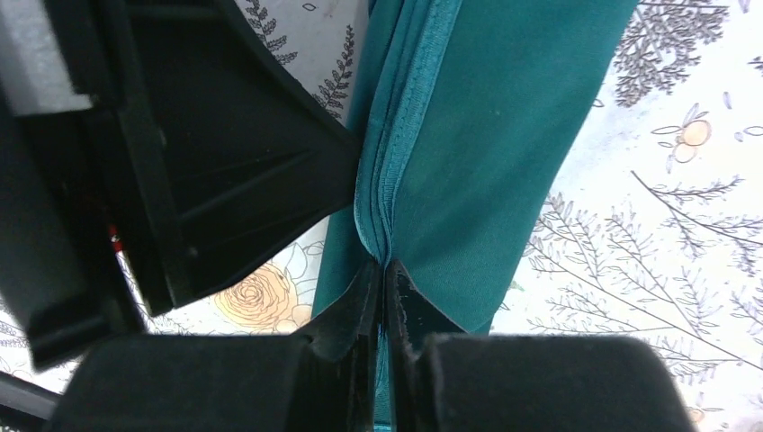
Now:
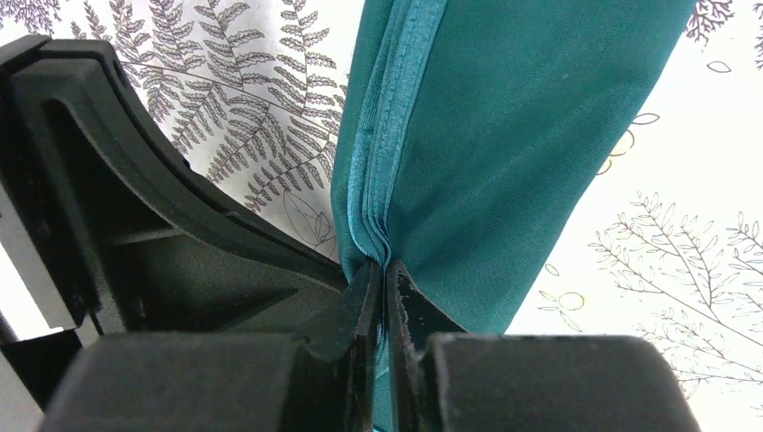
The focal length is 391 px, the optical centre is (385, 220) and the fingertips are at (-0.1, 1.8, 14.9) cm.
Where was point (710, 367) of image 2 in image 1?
[598, 325]
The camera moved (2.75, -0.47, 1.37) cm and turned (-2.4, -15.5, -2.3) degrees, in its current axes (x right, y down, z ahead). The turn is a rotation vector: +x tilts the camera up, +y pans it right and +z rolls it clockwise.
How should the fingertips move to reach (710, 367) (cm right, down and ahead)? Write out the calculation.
Match in image 1: (598, 325)
Lens distortion: small
Corrected for the turn = (598, 325) rotated by (2.4, 15.5, 2.3) degrees = (754, 341)
Parallax in x = 754 − 710 = 44 px
Pixels from centre = 754 − 385 = 369 px
Depth = (focal length × move right − pixels from centre × move ahead) / parallax = (391 × 2.75 − 369 × 1.37) / 44 = (1075.25 − 505.53) / 44 = 569.72 / 44 = 12.9 cm
Right of the camera ≈ 10.9 cm
Down from the camera ≈ 5.0 cm
Offset = (right, down, depth) − fingertips = (10.9, 5.0, 12.9) − (-0.1, 1.8, 14.9) = (11.0, 3.2, -2.0) cm
Between the fingers? no
